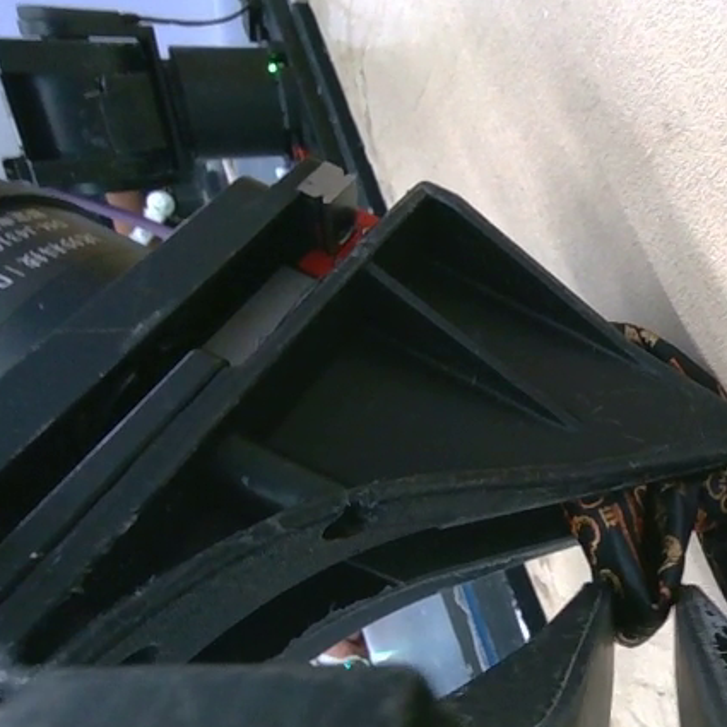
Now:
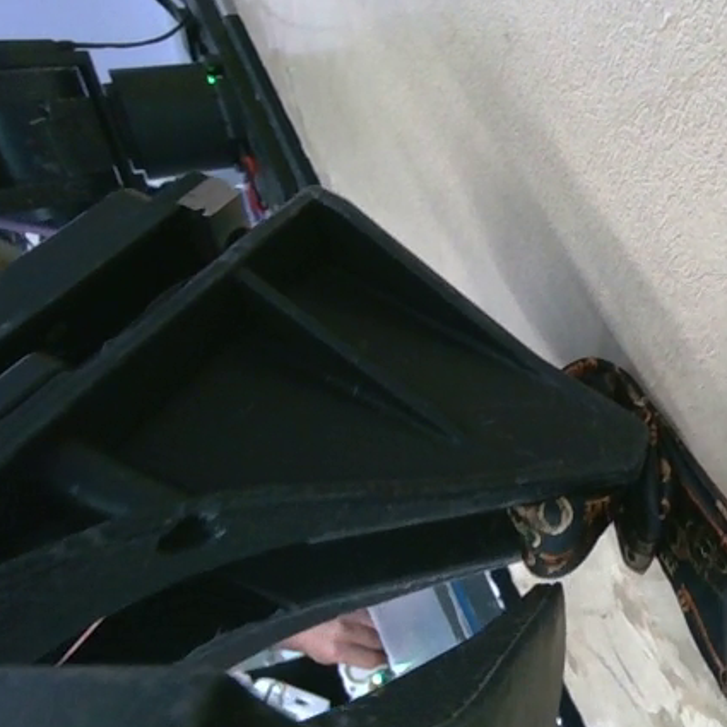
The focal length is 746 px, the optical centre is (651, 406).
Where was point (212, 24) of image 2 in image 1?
[278, 10]
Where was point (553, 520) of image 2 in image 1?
moved
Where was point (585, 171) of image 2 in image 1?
out of view
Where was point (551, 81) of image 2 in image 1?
[714, 183]
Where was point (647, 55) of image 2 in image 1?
out of view
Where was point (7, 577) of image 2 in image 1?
moved
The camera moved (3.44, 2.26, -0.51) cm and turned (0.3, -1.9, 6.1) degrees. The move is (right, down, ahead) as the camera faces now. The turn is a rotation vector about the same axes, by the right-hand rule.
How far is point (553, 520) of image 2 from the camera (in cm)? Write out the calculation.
In image 1: it moved, so can't triangulate
Estimated depth ≈ 14.8 cm
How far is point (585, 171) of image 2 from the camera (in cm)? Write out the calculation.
In image 1: out of view, so can't triangulate
Estimated depth ≈ 15.7 cm
